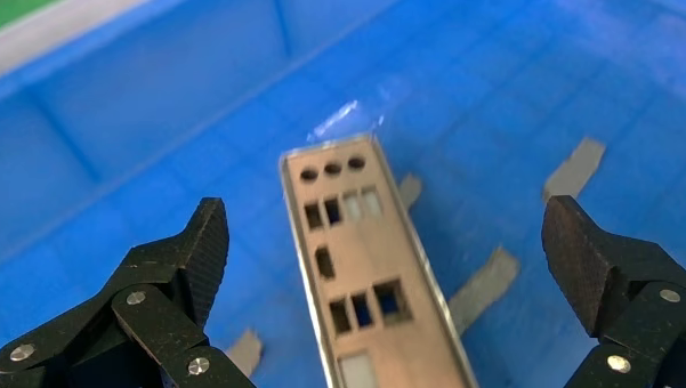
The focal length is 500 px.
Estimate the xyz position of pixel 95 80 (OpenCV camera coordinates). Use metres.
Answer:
(-0.101, -0.047, 0.203)

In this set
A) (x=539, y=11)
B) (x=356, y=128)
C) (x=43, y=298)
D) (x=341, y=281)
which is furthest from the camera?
(x=539, y=11)

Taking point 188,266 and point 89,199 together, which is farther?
point 89,199

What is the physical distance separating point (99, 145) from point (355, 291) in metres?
0.134

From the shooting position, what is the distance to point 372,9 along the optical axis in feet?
0.988

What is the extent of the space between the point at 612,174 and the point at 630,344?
160 mm

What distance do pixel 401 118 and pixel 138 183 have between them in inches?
5.26

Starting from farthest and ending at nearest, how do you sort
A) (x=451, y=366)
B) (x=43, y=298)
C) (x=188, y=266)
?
(x=43, y=298), (x=451, y=366), (x=188, y=266)

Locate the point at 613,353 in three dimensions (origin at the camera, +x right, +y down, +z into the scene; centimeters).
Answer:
(4.7, 2.8, 8.6)

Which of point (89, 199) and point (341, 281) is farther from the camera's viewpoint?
point (89, 199)

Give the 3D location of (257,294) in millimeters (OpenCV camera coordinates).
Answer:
(-35, 41, 204)

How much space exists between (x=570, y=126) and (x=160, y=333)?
21.7 centimetres

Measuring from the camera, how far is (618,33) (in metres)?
0.281

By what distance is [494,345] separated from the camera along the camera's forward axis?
0.186m

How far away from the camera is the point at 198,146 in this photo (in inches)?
9.90

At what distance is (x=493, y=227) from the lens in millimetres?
214

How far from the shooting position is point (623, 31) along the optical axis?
28.2 cm

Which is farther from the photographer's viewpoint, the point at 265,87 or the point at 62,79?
the point at 265,87

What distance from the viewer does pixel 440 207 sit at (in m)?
0.222

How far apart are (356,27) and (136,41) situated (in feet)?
0.453

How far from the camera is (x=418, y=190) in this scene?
228 millimetres

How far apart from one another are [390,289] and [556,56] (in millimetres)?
178

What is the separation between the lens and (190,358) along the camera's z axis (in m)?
0.090
